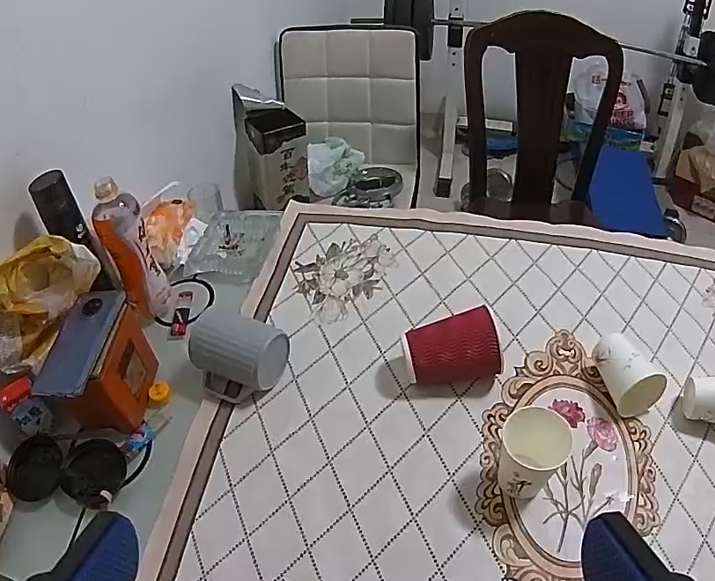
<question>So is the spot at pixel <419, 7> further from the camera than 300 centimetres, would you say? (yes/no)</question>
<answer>no</answer>
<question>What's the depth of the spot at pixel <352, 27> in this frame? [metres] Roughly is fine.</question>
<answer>1.43 metres</answer>
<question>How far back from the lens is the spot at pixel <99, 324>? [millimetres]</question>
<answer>588 millimetres</answer>
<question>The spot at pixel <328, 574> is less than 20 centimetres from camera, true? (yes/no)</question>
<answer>no</answer>
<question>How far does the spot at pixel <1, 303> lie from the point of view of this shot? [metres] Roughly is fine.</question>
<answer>0.55 metres</answer>
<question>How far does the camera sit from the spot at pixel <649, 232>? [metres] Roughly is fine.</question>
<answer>1.69 metres</answer>
